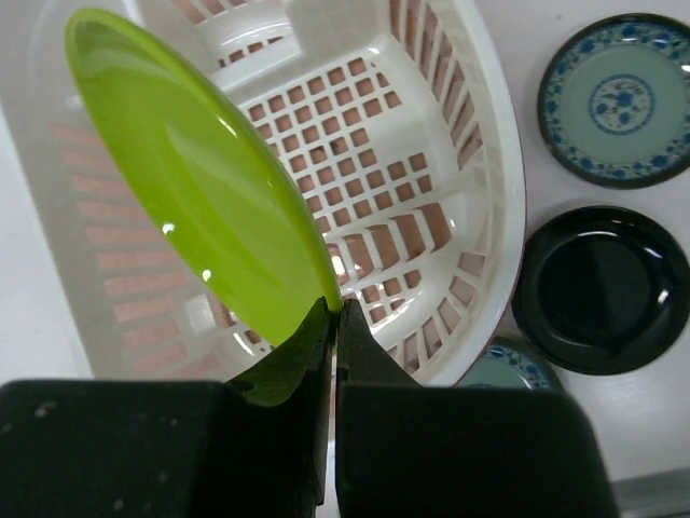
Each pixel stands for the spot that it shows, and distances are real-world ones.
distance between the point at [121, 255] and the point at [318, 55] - 254 millimetres
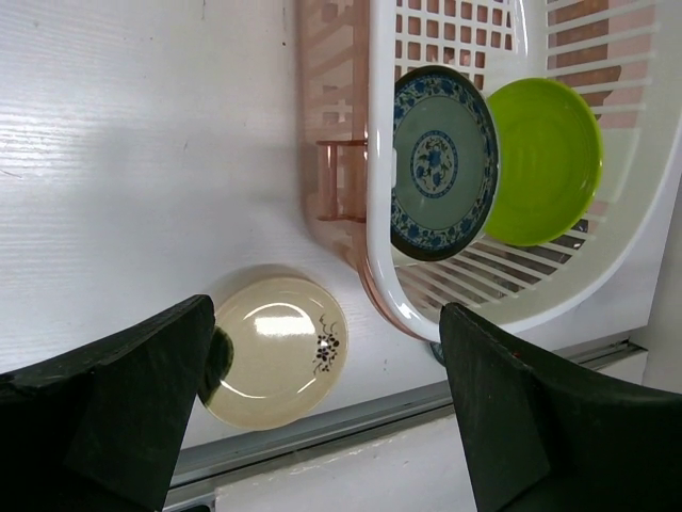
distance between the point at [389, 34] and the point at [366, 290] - 140 millimetres
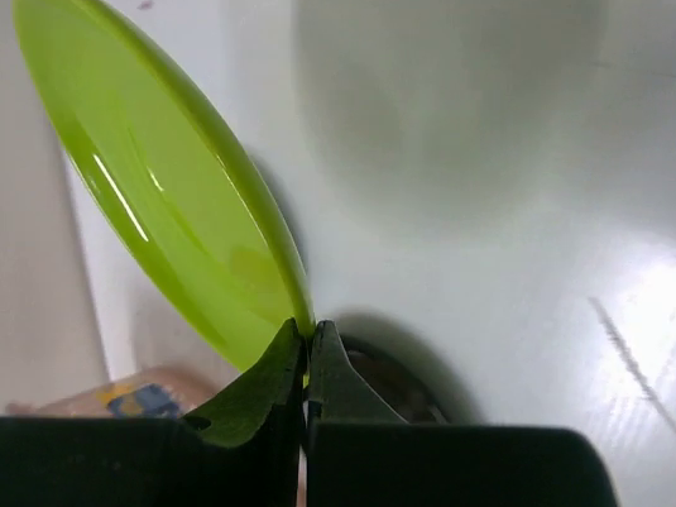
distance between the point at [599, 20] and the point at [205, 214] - 152 millimetres
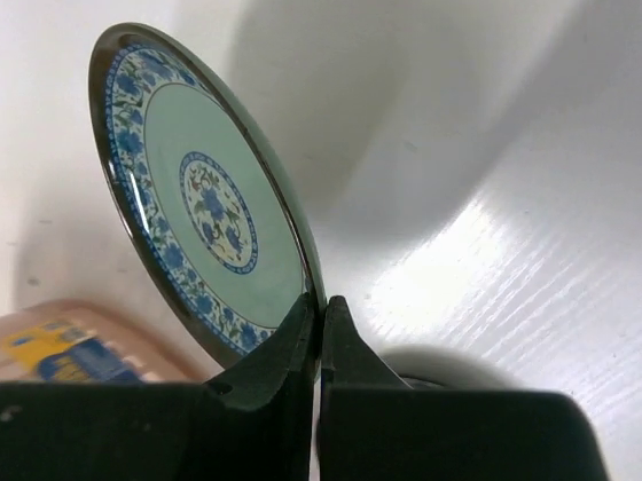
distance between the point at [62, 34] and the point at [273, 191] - 275 millimetres
